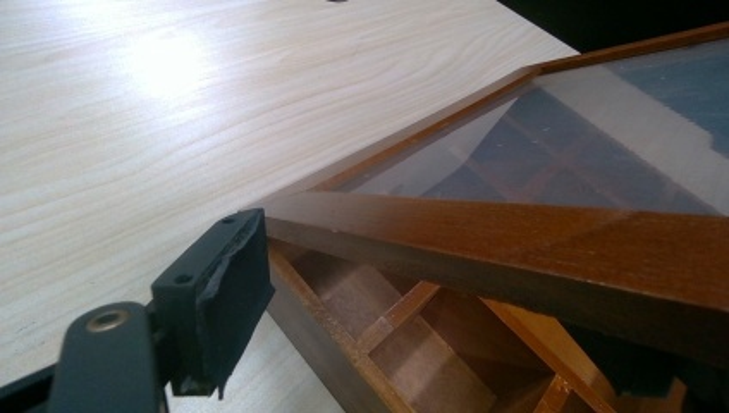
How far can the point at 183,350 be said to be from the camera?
2.65 inches

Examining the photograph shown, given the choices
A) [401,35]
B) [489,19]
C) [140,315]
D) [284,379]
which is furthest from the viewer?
[489,19]

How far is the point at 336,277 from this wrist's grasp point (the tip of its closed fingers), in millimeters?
104

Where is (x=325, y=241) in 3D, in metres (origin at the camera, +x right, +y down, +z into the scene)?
(-0.012, 0.011, 0.117)

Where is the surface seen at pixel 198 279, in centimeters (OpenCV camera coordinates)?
(-3.0, 1.3, 6.7)

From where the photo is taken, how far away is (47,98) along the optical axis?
243 mm

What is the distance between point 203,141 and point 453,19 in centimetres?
36.2

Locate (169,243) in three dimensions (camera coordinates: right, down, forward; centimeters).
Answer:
(-10.6, 2.0, 20.2)

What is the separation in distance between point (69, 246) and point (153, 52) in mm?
180

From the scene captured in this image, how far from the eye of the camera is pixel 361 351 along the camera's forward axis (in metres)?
0.128

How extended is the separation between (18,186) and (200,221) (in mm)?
97

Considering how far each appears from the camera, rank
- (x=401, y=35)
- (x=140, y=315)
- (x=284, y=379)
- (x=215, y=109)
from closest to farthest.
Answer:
(x=140, y=315)
(x=284, y=379)
(x=215, y=109)
(x=401, y=35)

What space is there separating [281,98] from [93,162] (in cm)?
13.5

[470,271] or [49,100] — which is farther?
[49,100]

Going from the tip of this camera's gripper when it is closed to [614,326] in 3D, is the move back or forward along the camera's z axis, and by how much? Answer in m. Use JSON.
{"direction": "back", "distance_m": 0.058}

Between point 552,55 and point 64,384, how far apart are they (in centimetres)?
55.2

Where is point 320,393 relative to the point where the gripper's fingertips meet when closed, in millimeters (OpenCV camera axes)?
(-30, 80, 62)

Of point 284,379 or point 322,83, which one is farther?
point 322,83

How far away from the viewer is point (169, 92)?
10.75 inches

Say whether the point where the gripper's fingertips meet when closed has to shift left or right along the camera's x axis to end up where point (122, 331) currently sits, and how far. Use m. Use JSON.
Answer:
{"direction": "left", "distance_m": 0.048}

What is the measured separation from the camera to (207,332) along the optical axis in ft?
0.221

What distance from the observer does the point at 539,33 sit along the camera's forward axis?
509 millimetres

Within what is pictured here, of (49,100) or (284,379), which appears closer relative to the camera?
(284,379)

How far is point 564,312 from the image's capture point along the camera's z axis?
6.1cm

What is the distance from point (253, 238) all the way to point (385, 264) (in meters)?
0.033

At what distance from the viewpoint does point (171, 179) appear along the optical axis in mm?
227

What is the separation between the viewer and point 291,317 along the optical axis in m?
0.161
